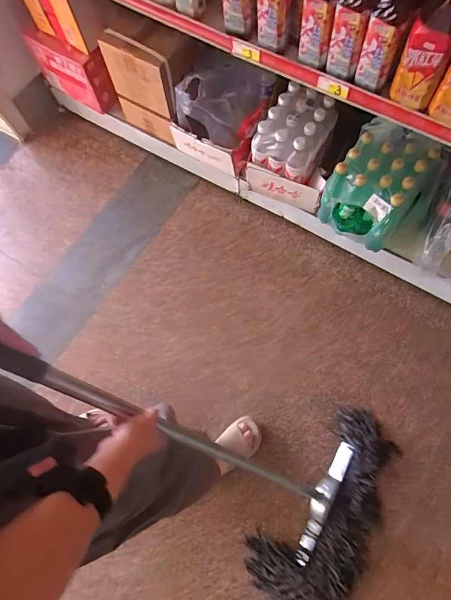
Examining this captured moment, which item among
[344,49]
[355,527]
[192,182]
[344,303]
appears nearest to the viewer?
[344,49]

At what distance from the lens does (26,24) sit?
127.0 centimetres

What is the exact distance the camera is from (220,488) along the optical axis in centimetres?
100.7

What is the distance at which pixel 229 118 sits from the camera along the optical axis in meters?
1.105

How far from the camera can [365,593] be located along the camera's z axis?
0.854m

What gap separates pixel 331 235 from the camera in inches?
47.88

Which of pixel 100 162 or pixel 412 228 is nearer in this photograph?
pixel 412 228

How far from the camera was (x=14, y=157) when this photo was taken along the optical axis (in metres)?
1.550

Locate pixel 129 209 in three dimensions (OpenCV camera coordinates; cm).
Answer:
(-35.0, -33.2, 137.4)

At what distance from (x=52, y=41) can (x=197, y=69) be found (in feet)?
1.795

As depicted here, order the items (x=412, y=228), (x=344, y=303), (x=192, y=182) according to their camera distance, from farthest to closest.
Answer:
(x=192, y=182) > (x=344, y=303) > (x=412, y=228)

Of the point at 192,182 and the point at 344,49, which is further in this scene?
the point at 192,182

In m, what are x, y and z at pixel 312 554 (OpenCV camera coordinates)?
(0.245, 0.713, 0.895)

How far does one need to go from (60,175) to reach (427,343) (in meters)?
1.522

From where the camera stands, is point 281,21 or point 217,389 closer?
point 281,21

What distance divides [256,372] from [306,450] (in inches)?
11.32

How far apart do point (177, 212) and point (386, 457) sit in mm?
1112

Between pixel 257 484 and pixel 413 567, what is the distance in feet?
1.611

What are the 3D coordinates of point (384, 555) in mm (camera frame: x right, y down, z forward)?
(449, 722, 888)

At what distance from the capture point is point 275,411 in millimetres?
1077

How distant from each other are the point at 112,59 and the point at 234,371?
41.12 inches

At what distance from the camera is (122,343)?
4.003 feet

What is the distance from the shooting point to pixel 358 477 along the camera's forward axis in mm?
939
